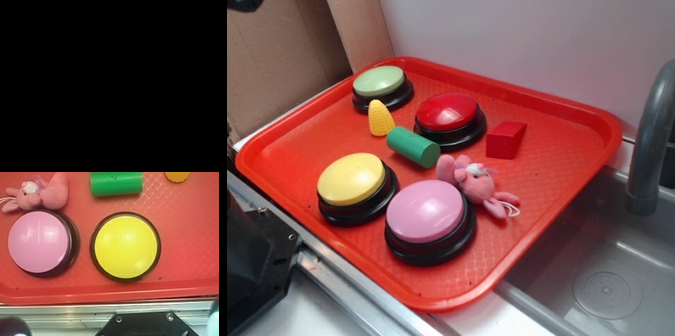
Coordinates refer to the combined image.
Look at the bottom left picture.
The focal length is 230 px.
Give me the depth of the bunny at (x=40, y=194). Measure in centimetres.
Approx. 26.2 centimetres.
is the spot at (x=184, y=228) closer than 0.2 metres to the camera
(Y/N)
N.
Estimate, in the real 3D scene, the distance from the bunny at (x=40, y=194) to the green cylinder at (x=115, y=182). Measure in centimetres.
Approx. 8.7 centimetres.
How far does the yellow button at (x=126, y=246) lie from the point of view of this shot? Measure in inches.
Approx. 10.0 inches.
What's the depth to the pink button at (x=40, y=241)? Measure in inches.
Approx. 10.2 inches.
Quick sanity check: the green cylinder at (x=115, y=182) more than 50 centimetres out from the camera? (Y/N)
N.
